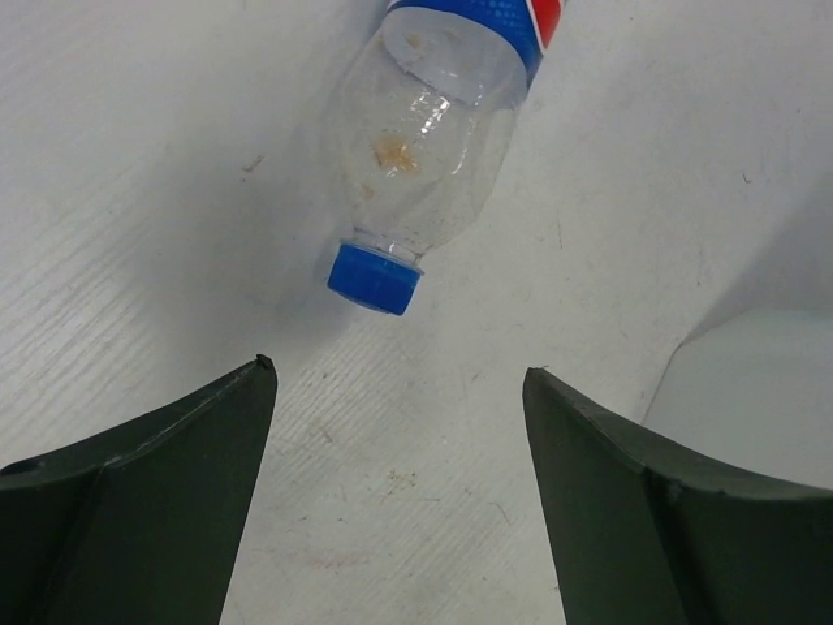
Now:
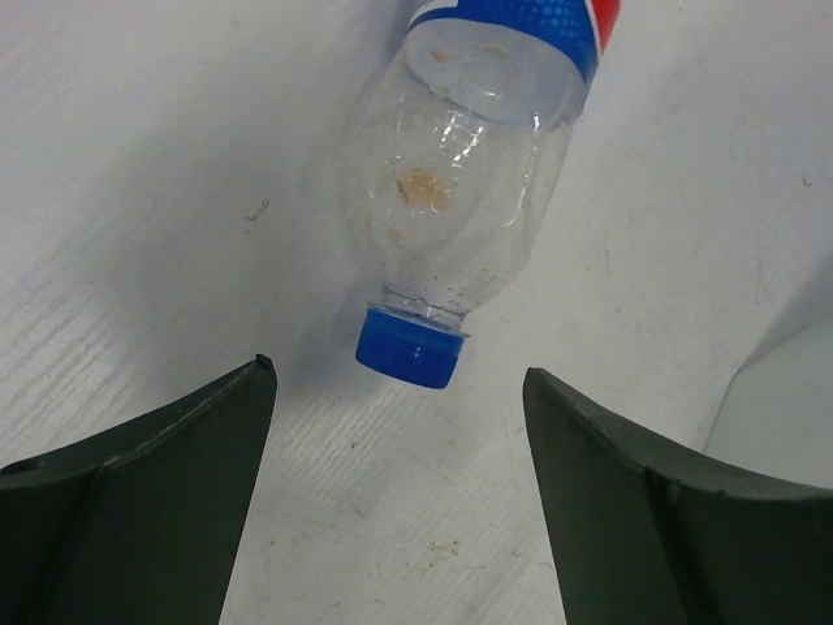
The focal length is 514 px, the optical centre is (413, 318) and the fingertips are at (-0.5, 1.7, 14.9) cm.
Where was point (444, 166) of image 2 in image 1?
[410, 134]
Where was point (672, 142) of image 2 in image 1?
[621, 133]
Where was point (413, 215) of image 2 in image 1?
[384, 174]
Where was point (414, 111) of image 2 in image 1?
[387, 86]
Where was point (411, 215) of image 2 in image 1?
[383, 174]
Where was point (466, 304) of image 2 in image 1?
[424, 247]
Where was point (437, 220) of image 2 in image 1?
[404, 177]
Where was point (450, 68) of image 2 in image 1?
[418, 50]
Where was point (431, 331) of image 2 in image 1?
[392, 263]
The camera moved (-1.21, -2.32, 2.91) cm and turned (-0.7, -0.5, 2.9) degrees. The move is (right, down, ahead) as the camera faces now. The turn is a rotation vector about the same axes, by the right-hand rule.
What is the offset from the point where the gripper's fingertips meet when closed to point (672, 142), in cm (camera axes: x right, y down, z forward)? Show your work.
In image 1: (621, 133)
Lens distortion: small
Without the rotation = (621, 133) rotated by (0.7, 0.5, -2.9) degrees = (617, 115)
Shift in x = 617 - 672 = -55 px
Pixels from centre = 617 - 413 = 204 px
Depth = (focal length × move right - pixels from centre × move ahead) / shift = (514 × (-1.21) - 204 × 2.91) / (-55) = (-621.94 - 593.64) / (-55) = -1215.58 / (-55) = 22.1 cm
Right of the camera = (x - centre x) × depth / focal length = (672 - 413) × 22.1 / 514 = 11.1 cm
Down from the camera = (y - centre y) × depth / focal length = (142 - 318) × 22.1 / 514 = -7.6 cm
Offset = (right, down, depth) - fingertips = (11.1, -7.6, 22.1) - (-0.5, 1.7, 14.9) = (11.6, -9.3, 7.2) cm
Between the fingers? no
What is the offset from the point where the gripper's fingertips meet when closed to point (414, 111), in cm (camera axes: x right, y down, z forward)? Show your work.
In image 1: (387, 86)
Lens distortion: small
Without the rotation = (387, 86) rotated by (0.7, 0.5, -2.9) degrees = (379, 80)
Shift in x = 379 - 414 = -35 px
Pixels from centre = 379 - 413 = -34 px
Depth = (focal length × move right - pixels from centre × move ahead) / shift = (514 × (-1.21) - (-34) × 2.91) / (-35) = (-621.94 - (-98.94)) / (-35) = -523 / (-35) = 14.9 cm
Right of the camera = (x - centre x) × depth / focal length = (414 - 413) × 14.9 / 514 = 0.0 cm
Down from the camera = (y - centre y) × depth / focal length = (111 - 318) × 14.9 / 514 = -6.0 cm
Offset = (right, down, depth) - fingertips = (0.0, -6.0, 14.9) - (-0.5, 1.7, 14.9) = (0.5, -7.7, 0.0) cm
Between the fingers? no
